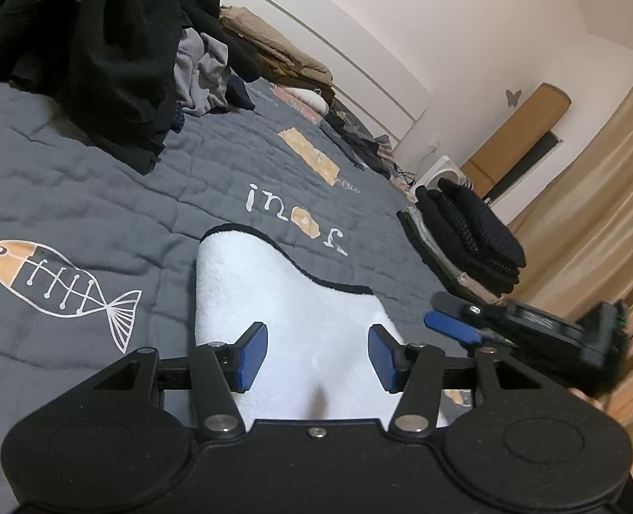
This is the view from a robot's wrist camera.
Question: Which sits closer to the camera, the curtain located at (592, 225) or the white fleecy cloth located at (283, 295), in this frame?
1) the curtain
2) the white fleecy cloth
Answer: 2)

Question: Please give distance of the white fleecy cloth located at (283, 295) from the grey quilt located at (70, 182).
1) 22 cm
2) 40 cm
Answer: 1)

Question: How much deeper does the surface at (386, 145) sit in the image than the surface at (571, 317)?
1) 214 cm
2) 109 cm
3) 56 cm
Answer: 3)

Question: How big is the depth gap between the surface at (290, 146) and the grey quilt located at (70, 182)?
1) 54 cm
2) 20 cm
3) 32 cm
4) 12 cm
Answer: 1)

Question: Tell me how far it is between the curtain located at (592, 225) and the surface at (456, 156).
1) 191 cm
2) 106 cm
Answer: 2)

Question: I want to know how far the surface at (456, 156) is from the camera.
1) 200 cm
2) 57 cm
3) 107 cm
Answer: 1)

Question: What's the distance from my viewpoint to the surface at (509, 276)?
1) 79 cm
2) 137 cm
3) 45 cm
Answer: 1)

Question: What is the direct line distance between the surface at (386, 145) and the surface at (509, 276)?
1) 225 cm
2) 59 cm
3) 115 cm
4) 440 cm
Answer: 3)

